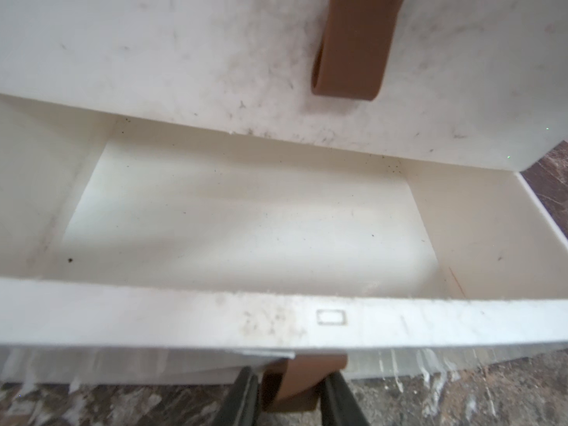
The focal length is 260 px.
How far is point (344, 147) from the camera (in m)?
0.11
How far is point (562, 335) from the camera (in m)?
0.09
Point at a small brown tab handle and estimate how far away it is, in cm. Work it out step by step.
Pixel: (361, 21)
Opposite edges: (322, 38), (388, 54)
Apparent size = √((388 - 322)² + (54 - 38)²) = 68 px
Actual size ≈ 1.9 cm
Distance = focal length · actual size / apparent size = 260 · 1.9 / 68 = 7.3 cm
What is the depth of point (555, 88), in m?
0.10
